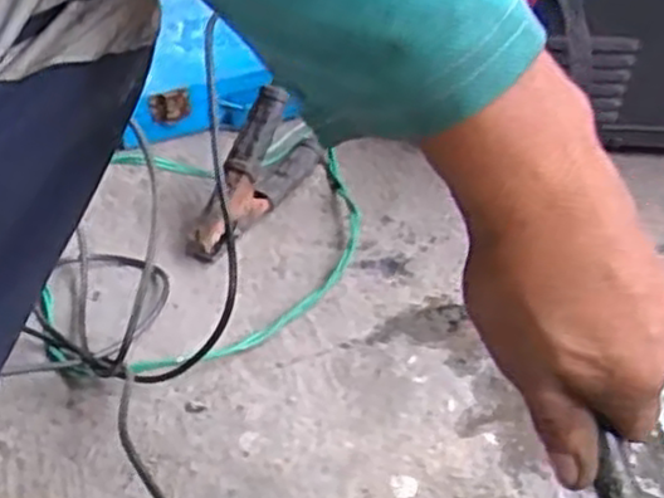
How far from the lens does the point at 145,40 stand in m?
0.35

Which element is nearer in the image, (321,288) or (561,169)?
(561,169)

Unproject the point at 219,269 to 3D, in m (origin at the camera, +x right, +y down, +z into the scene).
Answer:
(-0.084, 0.016, 0.658)

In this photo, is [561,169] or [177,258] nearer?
[561,169]

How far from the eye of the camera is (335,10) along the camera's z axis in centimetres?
28.6

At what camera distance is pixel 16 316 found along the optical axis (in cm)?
38.3

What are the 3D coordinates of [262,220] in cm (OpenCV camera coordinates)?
(-5.5, -2.2, 69.2)

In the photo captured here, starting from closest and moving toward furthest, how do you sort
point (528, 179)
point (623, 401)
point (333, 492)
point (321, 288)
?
point (528, 179) → point (623, 401) → point (333, 492) → point (321, 288)

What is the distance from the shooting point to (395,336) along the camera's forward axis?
2.029 feet

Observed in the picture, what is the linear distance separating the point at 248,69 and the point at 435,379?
0.31 metres

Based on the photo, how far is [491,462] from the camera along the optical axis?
1.800ft

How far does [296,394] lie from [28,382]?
7.05 inches

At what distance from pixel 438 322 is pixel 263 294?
0.13m

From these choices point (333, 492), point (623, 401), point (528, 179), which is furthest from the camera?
point (333, 492)

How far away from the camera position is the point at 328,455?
54.8cm

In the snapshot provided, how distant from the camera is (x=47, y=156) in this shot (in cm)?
34.3

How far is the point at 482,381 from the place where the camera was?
592mm

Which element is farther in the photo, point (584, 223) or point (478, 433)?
point (478, 433)

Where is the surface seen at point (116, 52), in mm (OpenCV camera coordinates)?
(-83, -75, 342)

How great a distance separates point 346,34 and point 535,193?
82 millimetres

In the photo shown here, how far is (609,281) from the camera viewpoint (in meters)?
0.32

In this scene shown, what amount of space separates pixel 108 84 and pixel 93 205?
1.205ft

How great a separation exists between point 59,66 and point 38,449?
30.7 cm
